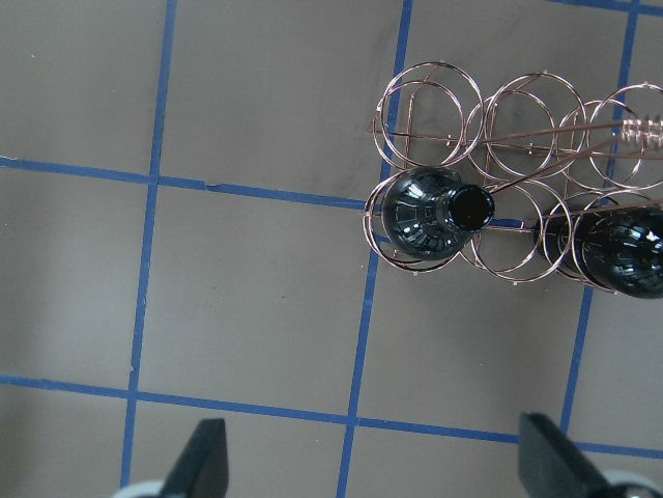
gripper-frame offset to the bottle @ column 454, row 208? 5.3 cm to the right, 7.1 cm up, 10.8 cm forward
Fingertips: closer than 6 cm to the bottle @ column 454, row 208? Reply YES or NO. NO
